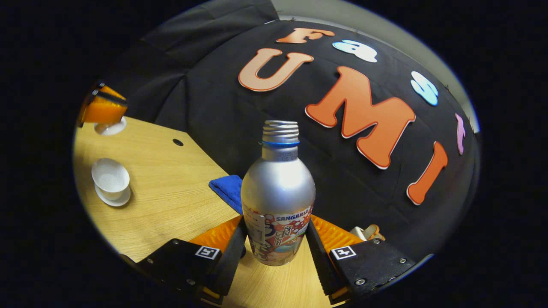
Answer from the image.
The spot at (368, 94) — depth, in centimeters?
31.3 centimeters
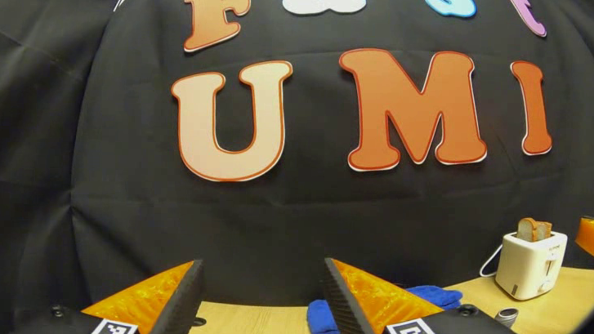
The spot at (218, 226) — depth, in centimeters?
61.3 centimeters
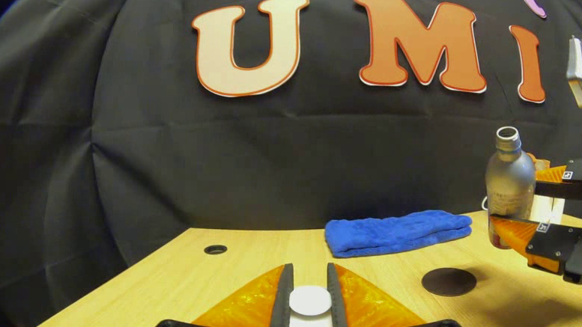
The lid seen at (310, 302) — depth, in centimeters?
9.7 centimeters
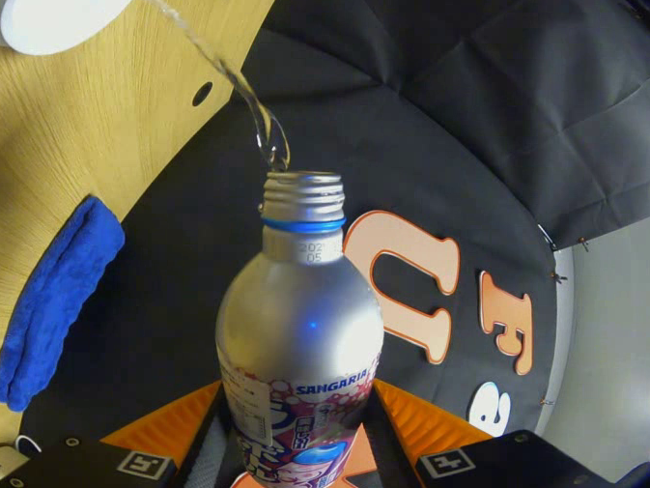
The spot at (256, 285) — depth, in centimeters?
9.1 centimeters
